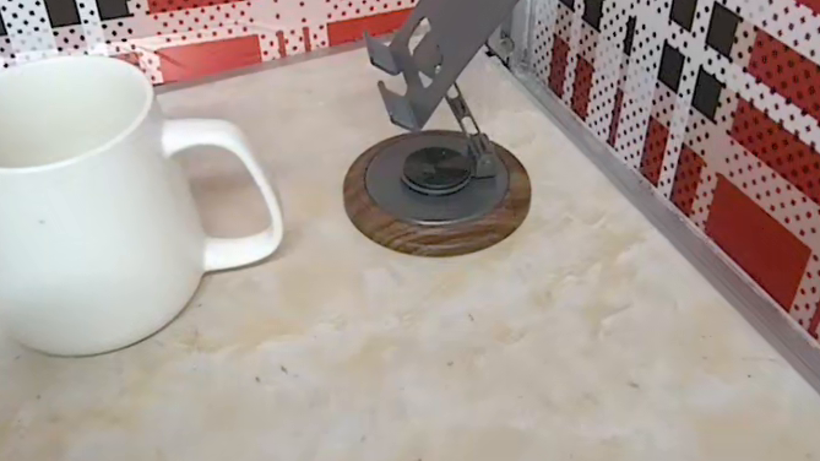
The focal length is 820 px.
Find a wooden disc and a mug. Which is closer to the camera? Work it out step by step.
Wooden disc: pixel (397, 232), depth ~ 38.6 cm
Mug: pixel (94, 248), depth ~ 31.1 cm
Comparison: 31.1 < 38.6
Closer to the camera: mug
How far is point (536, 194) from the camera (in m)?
0.415
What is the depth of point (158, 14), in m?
0.536
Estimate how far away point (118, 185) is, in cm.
30.5
